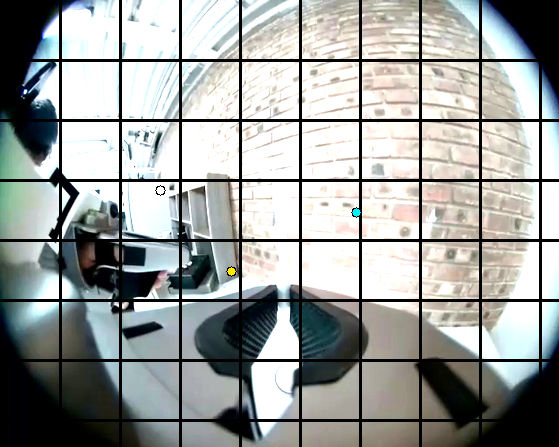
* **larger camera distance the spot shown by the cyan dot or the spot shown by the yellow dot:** the spot shown by the yellow dot
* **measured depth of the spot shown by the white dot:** 44.4 inches
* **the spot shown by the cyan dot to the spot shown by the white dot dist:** 69.7 inches
